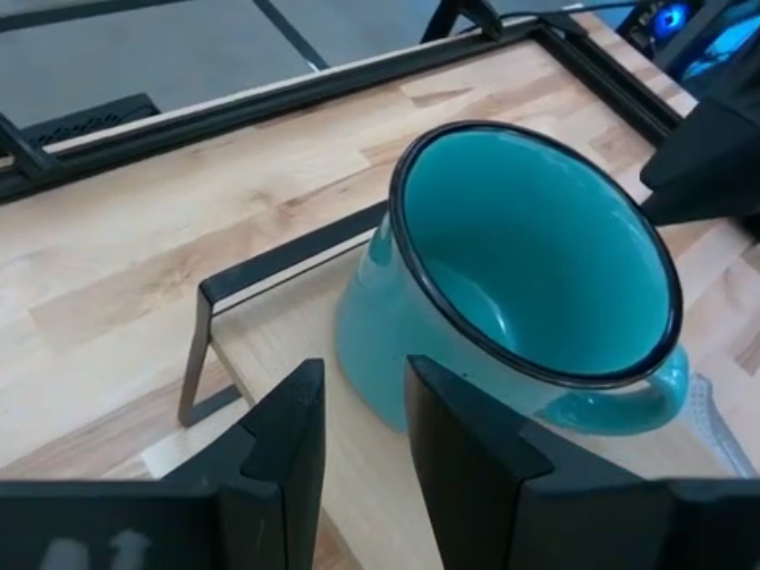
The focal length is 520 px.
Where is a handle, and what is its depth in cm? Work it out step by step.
Position in the image: (589, 412)
Opposite edges: (570, 428), (688, 378)
Size in the image = sqrt((688 - 570)**2 + (428 - 378)**2) = 128 px
Physical size ~ 4.7 cm
Depth = focal length * physical size / size in the image = 520 * 4.7 / 128 = 19.1 cm
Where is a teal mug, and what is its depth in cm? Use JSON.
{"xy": [516, 282], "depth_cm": 22.6}
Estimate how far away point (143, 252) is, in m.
0.410
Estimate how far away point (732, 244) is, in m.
0.627
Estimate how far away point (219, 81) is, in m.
1.788
